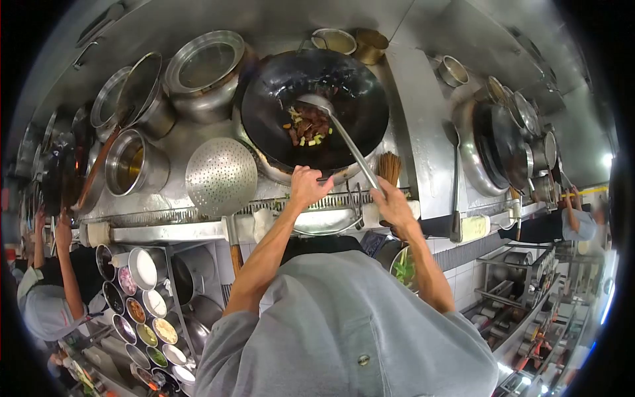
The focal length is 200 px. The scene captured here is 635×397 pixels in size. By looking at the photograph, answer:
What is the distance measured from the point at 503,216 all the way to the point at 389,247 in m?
0.701

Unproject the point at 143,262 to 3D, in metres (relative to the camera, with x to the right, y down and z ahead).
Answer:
(-0.583, 0.205, 0.493)

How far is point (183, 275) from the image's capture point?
1047 millimetres

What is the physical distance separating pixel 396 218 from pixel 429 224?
0.662 meters

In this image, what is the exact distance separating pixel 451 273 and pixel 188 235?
1969mm

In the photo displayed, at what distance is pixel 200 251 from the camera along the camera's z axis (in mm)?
943

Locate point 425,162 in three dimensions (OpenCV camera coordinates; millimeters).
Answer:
(436, -159, 696)

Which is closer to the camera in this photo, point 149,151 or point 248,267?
point 248,267

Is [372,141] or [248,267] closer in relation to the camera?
[248,267]

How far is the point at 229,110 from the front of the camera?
25.22 inches

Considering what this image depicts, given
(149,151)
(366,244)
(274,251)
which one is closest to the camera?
(274,251)

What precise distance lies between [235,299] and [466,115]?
1.113m

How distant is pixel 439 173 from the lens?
700 mm

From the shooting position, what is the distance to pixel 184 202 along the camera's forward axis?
65.9 centimetres

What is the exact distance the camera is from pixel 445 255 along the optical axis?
1.524 metres

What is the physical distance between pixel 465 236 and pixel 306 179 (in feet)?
2.472

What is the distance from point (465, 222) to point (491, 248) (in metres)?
1.621

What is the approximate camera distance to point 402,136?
73.8cm

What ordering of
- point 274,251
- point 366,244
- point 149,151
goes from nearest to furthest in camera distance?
point 274,251 → point 149,151 → point 366,244

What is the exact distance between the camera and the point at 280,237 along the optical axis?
1.434ft

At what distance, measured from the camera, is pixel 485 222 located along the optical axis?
70.7cm

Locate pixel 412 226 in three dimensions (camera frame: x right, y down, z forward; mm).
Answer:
(206, 49, 386)
